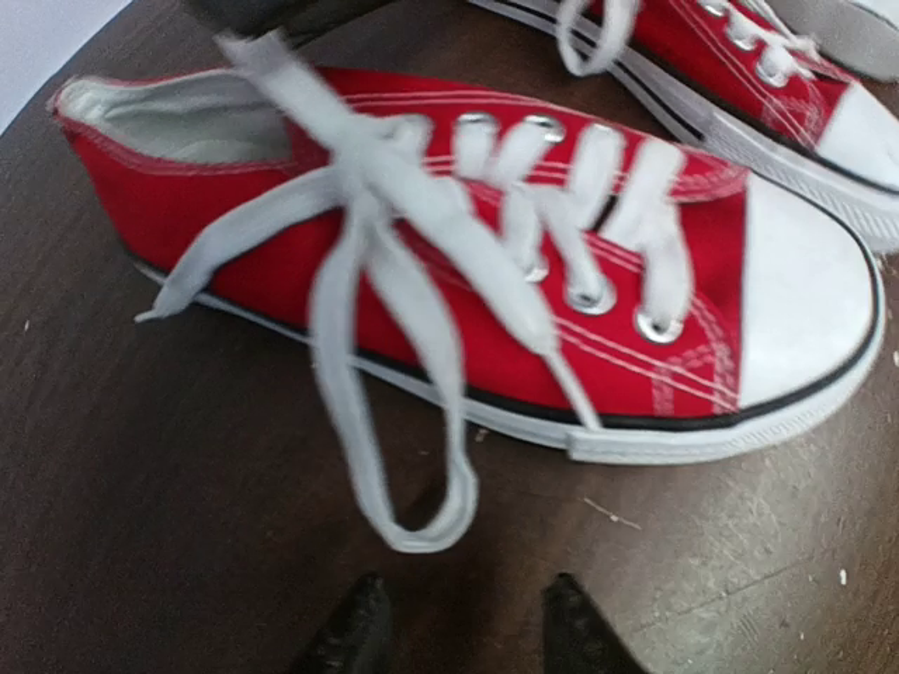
[request] Should a gripper that must stay clear of the shoe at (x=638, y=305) avoid moving left from the white rubber toe cap at (x=809, y=302), as seen by the camera?
A) yes B) no
[reply] A
[request] In a 1x2 grid whose cells are indexed by decreasing x, which cell contains the shoe, column 0 or column 1?
A) column 0 B) column 1
[reply] A
[request] Would swinging the camera right bring the white rubber toe cap at (x=809, y=302) closer to the middle of the image?
A) yes B) no
[reply] A
